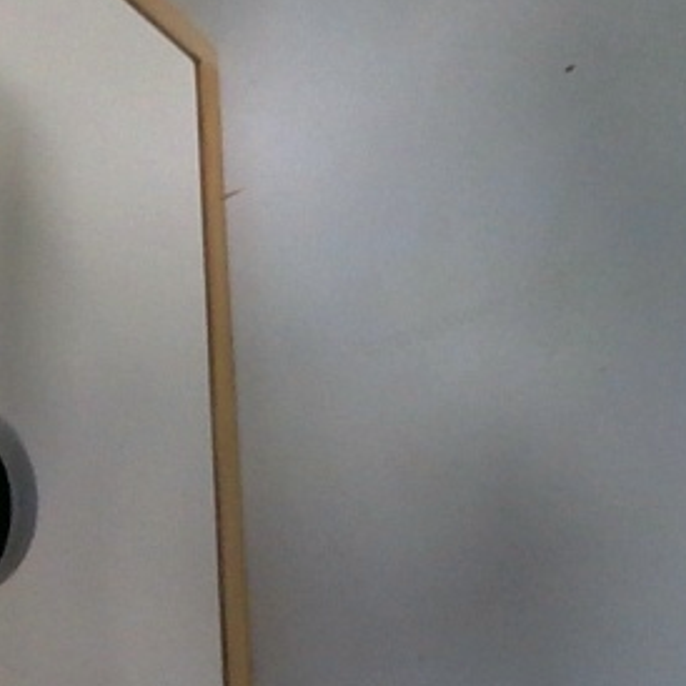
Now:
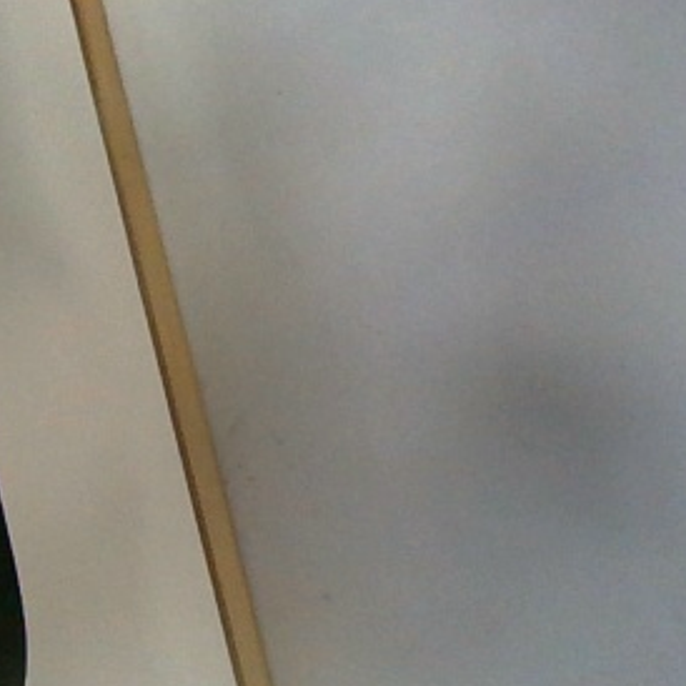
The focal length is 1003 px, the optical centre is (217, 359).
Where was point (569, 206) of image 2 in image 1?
[599, 585]
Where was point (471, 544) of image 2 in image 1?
out of view
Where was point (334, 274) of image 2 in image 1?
[386, 594]
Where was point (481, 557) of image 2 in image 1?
out of view
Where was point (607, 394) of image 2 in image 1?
out of view
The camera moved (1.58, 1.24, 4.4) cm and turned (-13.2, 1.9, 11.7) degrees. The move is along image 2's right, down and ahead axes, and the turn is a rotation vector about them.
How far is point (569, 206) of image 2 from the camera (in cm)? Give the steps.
Match in image 1: (599, 585)
Lens distortion: small
Without the rotation = (599, 585) rotated by (13.2, -1.9, -11.7) degrees = (569, 275)
Shift in y = 275 - 206 = 69 px
Pixels from centre = 275 - 359 = -84 px
Depth = (focal length × move down - pixels from centre × move ahead) / shift = (1003 × 1.24 - (-84) × 4.4) / 69 = (1243.72 - (-369.6)) / 69 = 1613.32 / 69 = 23.4 cm
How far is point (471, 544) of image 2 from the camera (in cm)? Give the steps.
Match in image 1: out of view, so can't triangulate
Depth ≈ 24.6 cm
